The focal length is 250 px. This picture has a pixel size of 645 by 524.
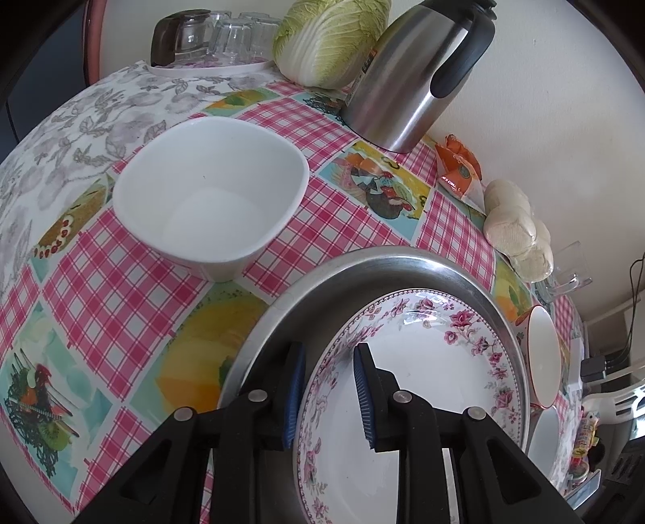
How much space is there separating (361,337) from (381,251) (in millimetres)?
52

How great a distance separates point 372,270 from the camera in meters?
0.14

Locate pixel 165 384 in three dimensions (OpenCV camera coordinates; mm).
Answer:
(-101, 63, 121)

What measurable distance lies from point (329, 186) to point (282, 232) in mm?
76

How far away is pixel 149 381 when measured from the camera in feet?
0.39

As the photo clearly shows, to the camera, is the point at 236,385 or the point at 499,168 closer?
the point at 236,385

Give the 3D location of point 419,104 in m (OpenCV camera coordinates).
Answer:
(0.114, -0.222, 0.230)

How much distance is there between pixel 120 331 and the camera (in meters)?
0.12

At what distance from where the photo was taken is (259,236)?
180 mm

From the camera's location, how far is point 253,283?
16.8cm

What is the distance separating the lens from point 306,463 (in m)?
0.09

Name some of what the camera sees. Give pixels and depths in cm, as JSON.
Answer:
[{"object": "pink checked tablecloth", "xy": [121, 282], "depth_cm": 13.1}]

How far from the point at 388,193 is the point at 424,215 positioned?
0.05m

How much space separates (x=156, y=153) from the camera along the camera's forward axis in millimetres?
115

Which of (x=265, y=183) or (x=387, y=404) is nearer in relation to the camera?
(x=387, y=404)

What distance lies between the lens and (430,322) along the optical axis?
0.16 metres

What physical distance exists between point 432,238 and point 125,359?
29.8 centimetres

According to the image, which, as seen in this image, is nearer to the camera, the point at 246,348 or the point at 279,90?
the point at 246,348
